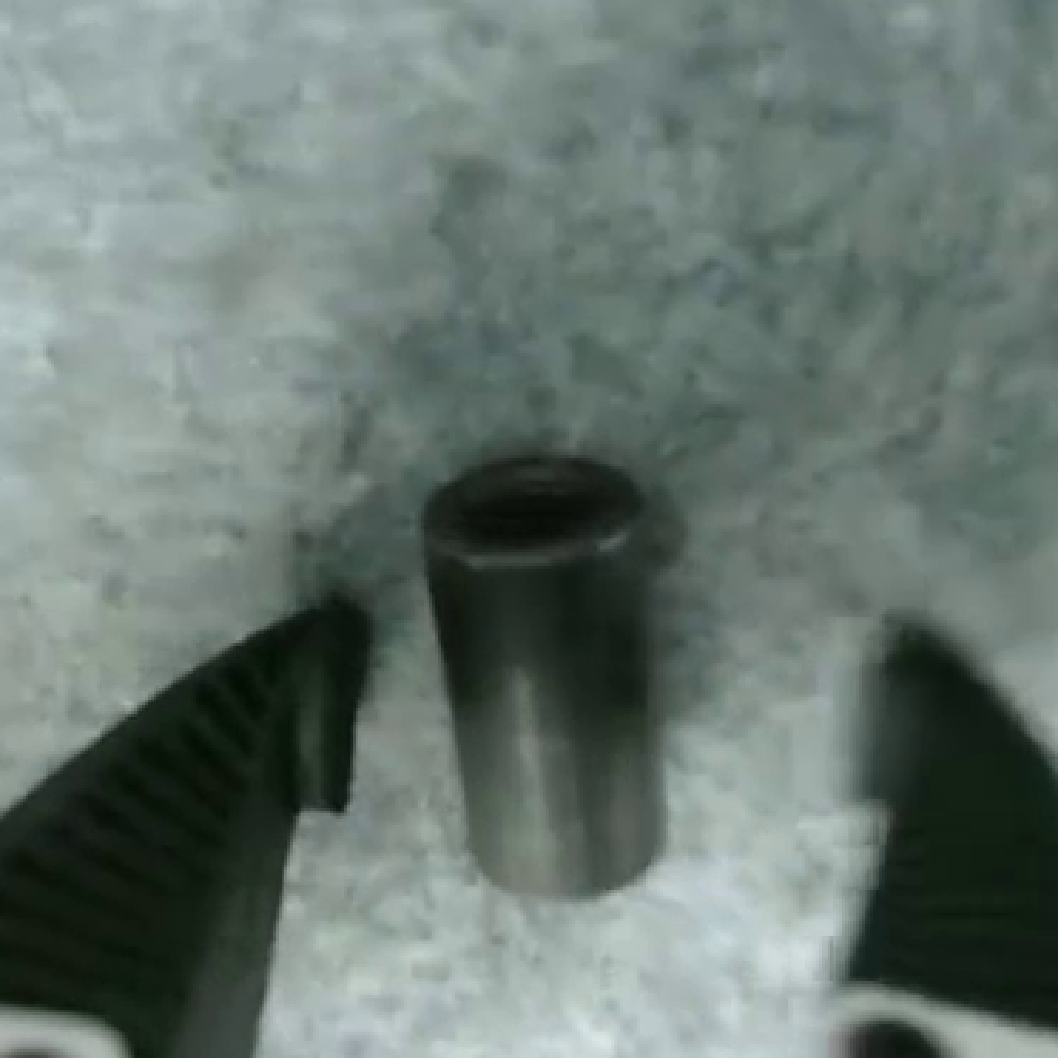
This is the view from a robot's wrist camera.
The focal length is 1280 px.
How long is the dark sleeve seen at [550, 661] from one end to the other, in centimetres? 3.7 centimetres.
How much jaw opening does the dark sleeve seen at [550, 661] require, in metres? 0.016 metres.
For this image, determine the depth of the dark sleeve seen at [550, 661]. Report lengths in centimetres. 9.5 centimetres.
